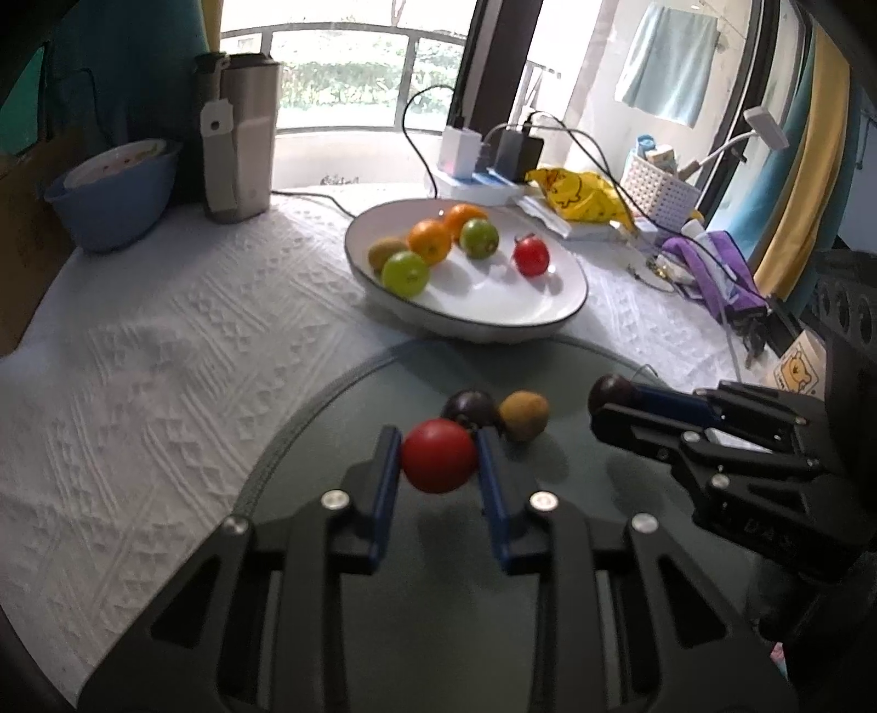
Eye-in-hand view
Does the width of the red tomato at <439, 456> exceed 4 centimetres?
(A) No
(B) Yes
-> (A)
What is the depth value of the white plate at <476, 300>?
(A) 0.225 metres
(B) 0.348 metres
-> (A)
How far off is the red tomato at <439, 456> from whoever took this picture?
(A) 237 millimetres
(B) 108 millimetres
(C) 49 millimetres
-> (B)
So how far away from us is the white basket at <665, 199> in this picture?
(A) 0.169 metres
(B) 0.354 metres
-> (B)
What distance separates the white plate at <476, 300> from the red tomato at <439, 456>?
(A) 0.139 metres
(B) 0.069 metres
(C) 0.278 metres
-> (A)
